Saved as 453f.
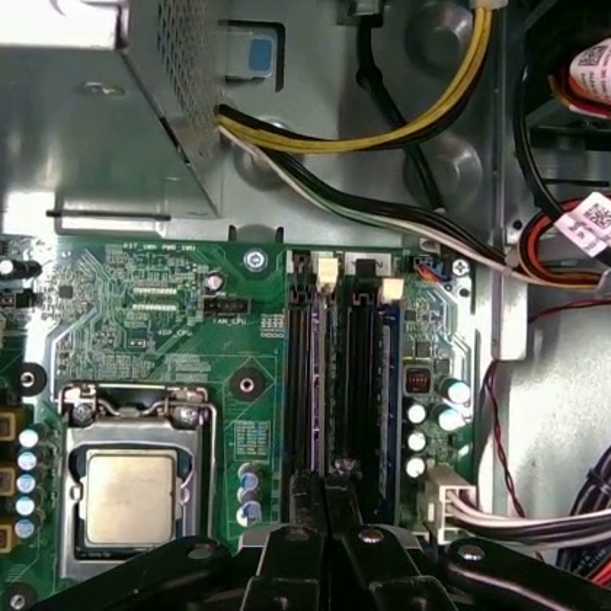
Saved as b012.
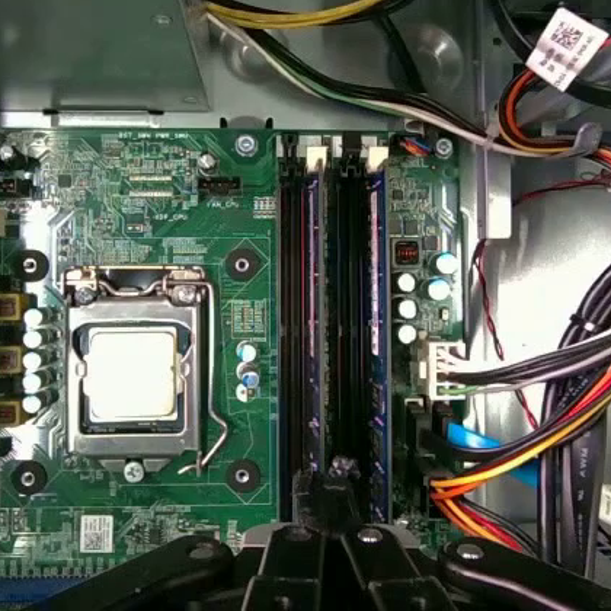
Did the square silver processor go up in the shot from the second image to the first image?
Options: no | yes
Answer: no
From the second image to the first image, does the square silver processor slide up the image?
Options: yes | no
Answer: no
